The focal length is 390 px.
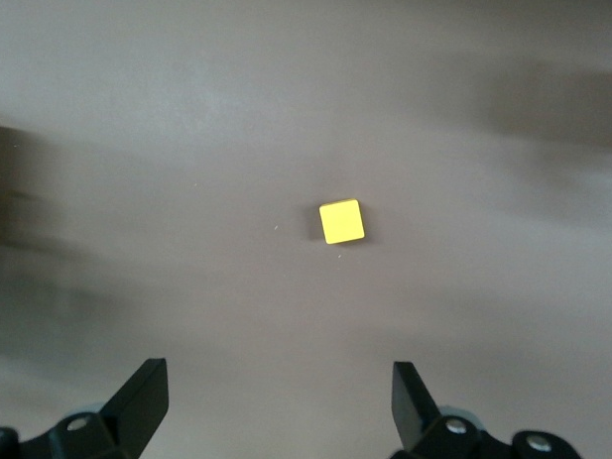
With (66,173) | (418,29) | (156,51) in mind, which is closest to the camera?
(418,29)

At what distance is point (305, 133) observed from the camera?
0.530 meters

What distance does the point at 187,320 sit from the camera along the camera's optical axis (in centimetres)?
58.2

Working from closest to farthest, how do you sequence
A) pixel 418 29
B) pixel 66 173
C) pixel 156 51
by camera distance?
pixel 418 29, pixel 156 51, pixel 66 173

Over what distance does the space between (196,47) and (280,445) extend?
60.3 centimetres

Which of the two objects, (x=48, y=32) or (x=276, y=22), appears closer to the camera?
(x=276, y=22)

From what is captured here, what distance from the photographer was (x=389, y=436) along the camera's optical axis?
57.3cm

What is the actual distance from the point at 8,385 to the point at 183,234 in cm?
40.1

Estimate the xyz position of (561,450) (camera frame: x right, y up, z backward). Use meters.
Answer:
(0.063, -0.054, -0.092)

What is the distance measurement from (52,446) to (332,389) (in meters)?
0.515

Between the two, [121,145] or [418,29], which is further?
[121,145]

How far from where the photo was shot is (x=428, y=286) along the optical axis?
1.767 feet

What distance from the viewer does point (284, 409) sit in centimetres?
58.4

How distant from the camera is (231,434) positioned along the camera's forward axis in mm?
599

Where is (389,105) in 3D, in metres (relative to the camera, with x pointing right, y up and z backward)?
(0.112, 0.166, -0.514)

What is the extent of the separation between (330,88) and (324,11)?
0.100 m

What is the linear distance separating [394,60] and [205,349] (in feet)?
1.622

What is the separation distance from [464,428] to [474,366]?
507mm

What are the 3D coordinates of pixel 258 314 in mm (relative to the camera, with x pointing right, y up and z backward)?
(-71, -127, -569)

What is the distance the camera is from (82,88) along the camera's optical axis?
1.816ft

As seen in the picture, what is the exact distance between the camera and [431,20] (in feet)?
1.624

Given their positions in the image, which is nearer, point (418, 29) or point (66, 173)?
point (418, 29)

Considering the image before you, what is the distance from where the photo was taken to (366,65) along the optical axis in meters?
0.510
